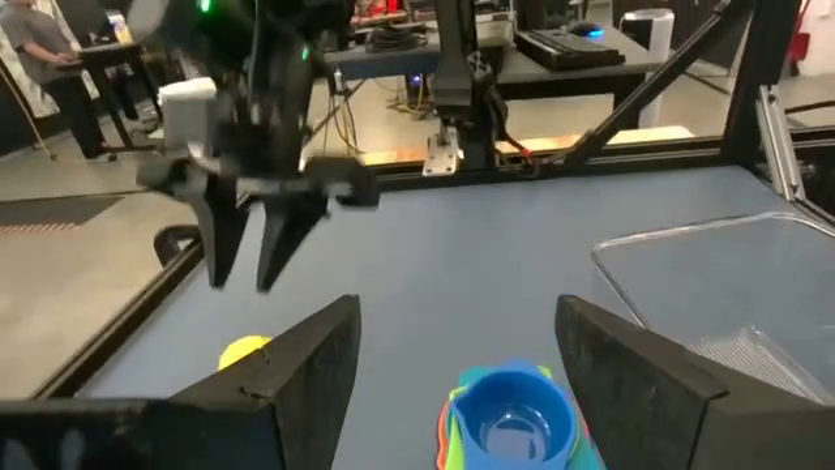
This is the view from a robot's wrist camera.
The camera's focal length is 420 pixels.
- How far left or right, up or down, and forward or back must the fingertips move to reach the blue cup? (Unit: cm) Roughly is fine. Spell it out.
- Right by four centimetres, down by thirteen centimetres, forward by ten centimetres.
